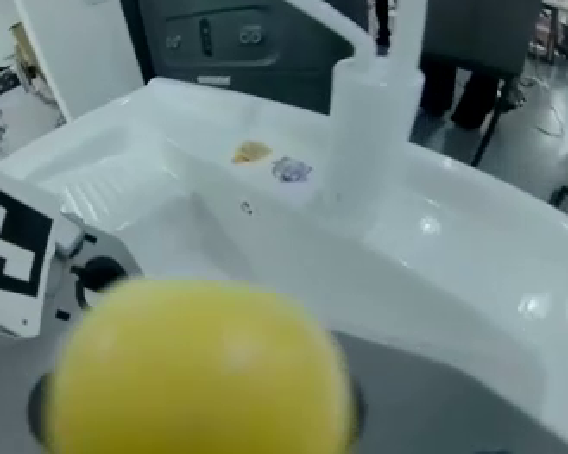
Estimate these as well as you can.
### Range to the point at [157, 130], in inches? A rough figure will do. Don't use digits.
Thirteen inches.

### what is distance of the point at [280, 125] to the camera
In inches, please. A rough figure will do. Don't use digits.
Twelve inches.

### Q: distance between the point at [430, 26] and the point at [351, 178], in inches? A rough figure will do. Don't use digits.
Thirty-five inches.

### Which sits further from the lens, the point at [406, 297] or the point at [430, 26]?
The point at [430, 26].

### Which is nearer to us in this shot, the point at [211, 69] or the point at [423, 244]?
The point at [423, 244].

